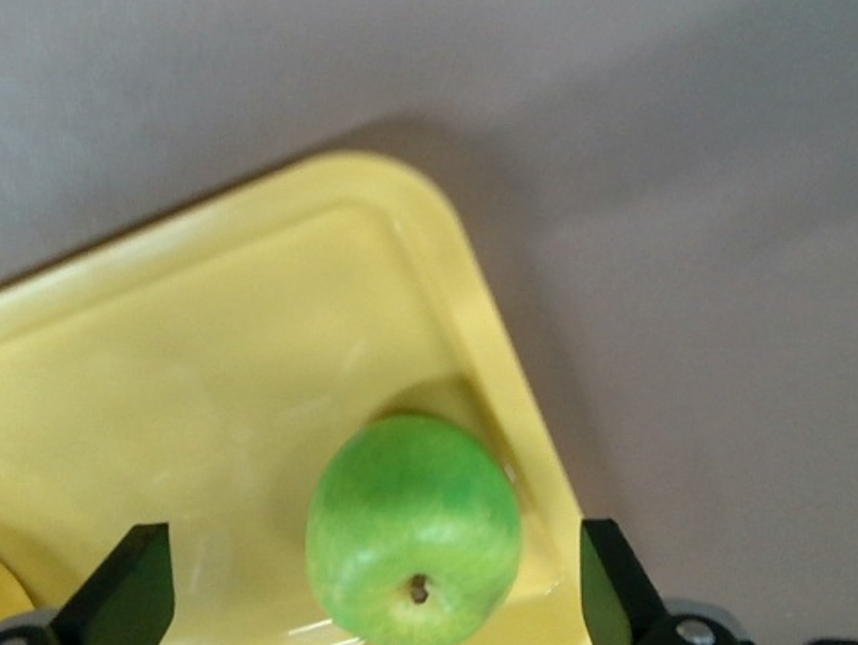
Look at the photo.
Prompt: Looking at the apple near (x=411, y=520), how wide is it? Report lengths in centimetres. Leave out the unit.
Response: 8.0

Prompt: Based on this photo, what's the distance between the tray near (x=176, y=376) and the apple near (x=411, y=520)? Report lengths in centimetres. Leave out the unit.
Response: 11.6

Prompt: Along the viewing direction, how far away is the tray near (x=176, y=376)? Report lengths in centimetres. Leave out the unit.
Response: 28.2

